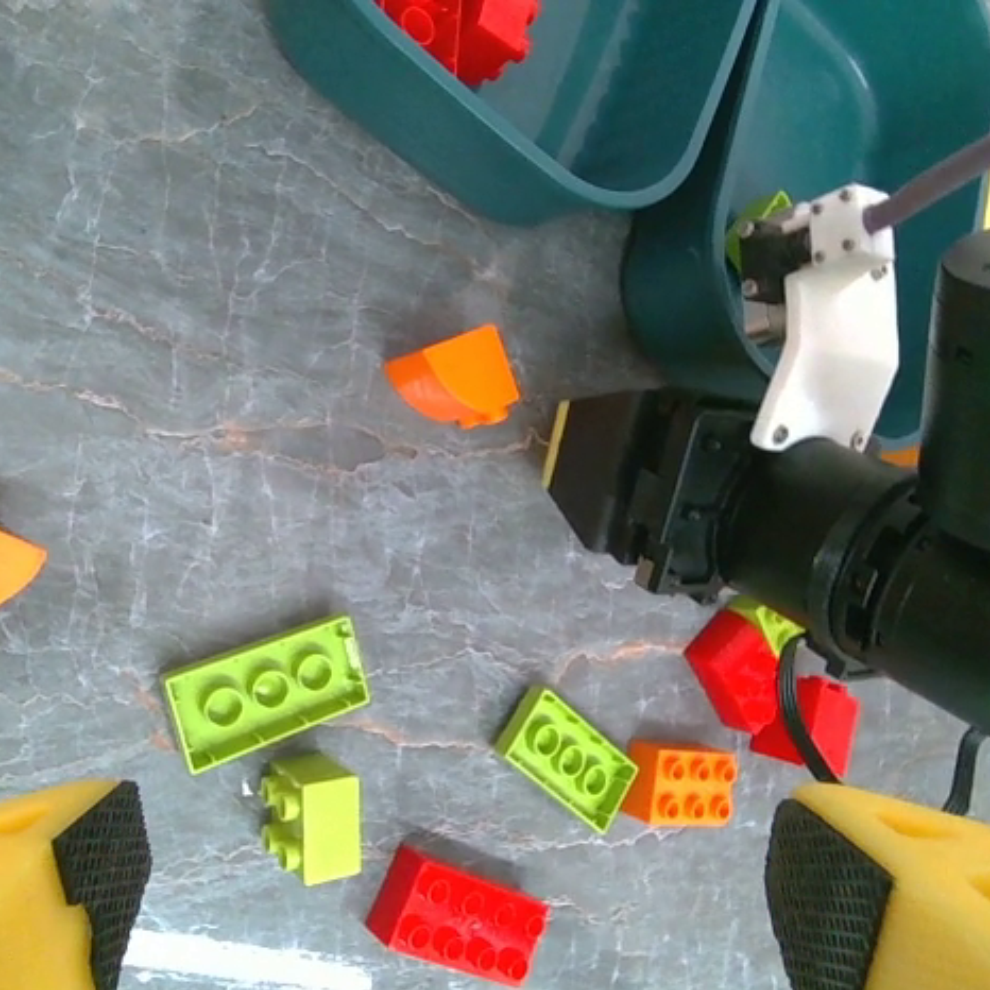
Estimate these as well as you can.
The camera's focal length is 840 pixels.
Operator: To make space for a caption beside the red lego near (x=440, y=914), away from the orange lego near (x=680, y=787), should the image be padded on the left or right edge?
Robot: left
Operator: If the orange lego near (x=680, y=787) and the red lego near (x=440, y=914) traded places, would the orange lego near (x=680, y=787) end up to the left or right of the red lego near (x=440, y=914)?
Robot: left
